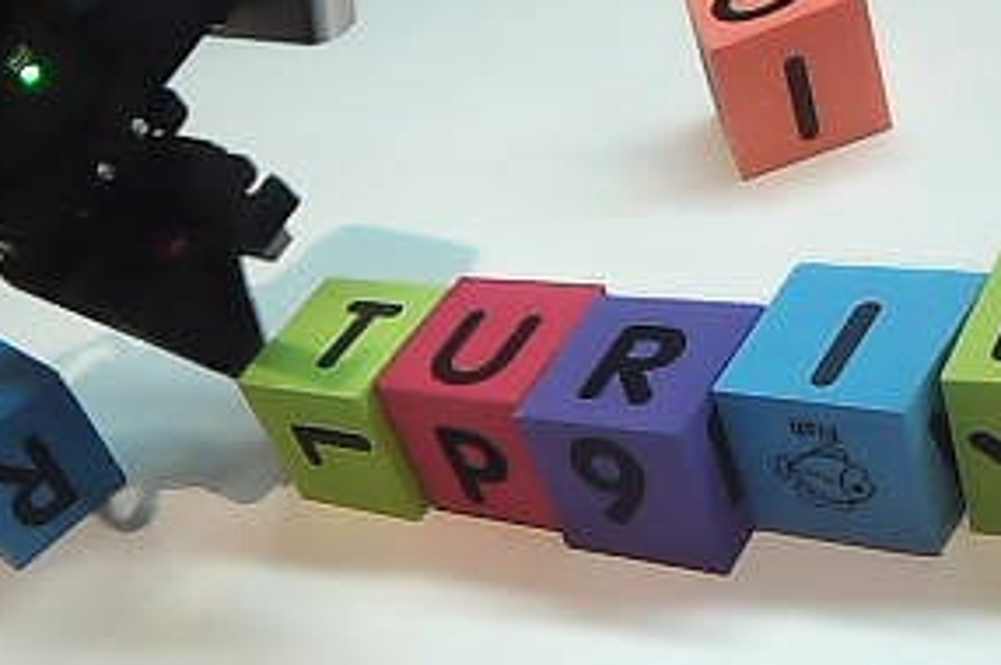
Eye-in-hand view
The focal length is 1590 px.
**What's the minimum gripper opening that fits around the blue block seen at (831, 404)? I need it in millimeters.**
51 millimeters.

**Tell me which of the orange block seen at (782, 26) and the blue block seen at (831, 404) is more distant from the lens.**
The orange block.

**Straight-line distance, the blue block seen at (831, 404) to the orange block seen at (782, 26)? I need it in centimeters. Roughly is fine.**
19 centimeters.

